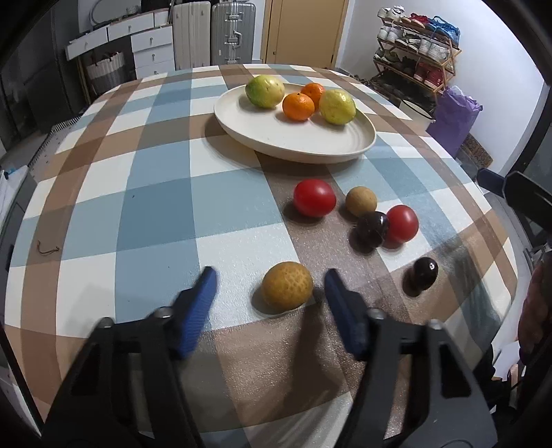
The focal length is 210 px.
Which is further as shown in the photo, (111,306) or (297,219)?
(297,219)

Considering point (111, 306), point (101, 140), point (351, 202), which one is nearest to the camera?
point (111, 306)

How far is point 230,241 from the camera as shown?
18.2 centimetres

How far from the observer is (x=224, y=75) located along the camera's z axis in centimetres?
46.7

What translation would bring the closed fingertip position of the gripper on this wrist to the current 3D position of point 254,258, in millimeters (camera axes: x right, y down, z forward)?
(-13, 1, 44)

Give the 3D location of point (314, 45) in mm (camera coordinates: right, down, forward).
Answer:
(604, -2305, 2134)

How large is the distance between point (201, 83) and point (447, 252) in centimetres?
58.2

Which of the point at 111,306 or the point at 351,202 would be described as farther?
the point at 351,202

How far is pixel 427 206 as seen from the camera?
24.1 centimetres

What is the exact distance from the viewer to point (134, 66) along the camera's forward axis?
143.3 centimetres

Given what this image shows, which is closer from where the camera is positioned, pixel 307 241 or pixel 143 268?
pixel 143 268

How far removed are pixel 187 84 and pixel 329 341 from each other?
0.558 metres

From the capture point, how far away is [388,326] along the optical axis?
0.064 meters

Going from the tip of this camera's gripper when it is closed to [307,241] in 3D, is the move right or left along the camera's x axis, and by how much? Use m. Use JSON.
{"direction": "right", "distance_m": 0.034}

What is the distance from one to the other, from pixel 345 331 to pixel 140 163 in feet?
0.914

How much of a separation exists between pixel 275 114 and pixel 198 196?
20.4cm

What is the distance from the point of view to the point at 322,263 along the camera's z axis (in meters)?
0.178

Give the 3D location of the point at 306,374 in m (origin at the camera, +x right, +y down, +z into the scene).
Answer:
(0.027, 0.114, 0.120)

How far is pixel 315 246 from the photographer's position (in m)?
0.187

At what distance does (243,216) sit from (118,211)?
137mm

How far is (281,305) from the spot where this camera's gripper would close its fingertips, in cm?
2.7

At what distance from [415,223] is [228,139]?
253 millimetres

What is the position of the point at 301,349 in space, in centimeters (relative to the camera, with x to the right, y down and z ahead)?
(2.3, 9.8, 13.2)

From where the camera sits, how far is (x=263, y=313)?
0.147 metres

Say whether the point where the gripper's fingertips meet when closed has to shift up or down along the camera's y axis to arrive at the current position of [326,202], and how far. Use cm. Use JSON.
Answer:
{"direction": "up", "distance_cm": 4.7}

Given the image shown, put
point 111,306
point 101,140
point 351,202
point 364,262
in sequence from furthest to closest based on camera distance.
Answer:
point 101,140, point 351,202, point 364,262, point 111,306

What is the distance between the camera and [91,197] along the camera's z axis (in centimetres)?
19.1
